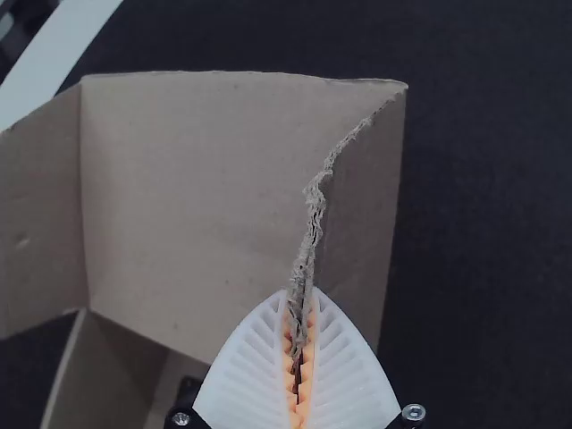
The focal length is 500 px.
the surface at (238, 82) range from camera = 19.6 centimetres.
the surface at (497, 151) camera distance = 30.8 centimetres.
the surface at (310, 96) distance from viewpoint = 18.2 centimetres.
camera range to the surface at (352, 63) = 39.2 centimetres.
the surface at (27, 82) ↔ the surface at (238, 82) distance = 58.9 centimetres.
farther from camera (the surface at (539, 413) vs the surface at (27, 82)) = The surface at (27, 82).
